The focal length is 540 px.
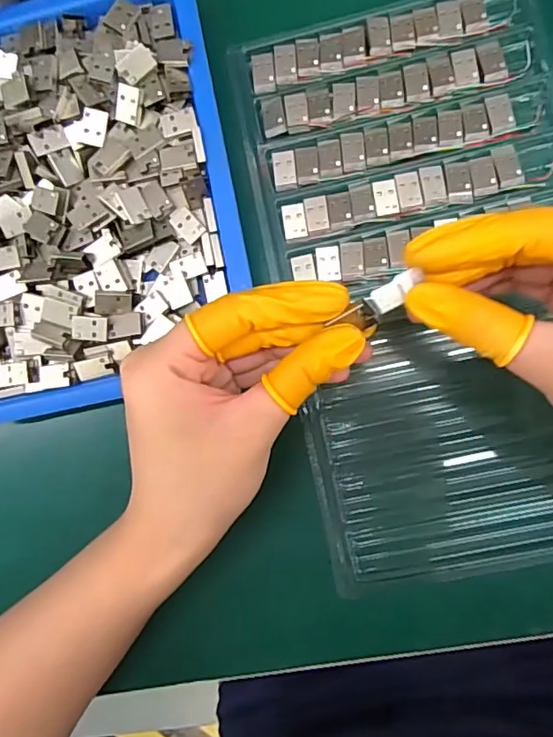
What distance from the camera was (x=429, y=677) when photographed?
1.306 feet

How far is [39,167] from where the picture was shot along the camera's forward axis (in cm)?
27.1

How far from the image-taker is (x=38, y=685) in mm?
238

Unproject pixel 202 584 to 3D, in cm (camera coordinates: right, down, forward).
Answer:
(-3.8, 11.0, 28.5)

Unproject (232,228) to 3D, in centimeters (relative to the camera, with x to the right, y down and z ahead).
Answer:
(-2.2, -7.0, 26.4)

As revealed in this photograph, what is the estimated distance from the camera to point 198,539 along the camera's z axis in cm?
21.7

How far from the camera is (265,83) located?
0.916ft

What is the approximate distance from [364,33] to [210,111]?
92 mm

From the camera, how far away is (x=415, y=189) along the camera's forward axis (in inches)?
10.55

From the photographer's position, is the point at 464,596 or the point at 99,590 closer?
the point at 99,590

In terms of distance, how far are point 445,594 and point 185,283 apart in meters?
0.20

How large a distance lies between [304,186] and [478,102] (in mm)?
99

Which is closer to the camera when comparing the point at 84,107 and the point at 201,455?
the point at 201,455

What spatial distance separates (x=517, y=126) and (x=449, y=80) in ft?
0.14

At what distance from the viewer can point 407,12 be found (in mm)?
270

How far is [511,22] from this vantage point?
26.4 centimetres

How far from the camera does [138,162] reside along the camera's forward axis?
0.880 feet

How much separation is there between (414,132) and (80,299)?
0.624 ft

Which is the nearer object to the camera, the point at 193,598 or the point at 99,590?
the point at 99,590

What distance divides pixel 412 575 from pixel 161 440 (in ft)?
0.49

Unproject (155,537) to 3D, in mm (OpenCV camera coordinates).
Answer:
(-47, 65, 215)
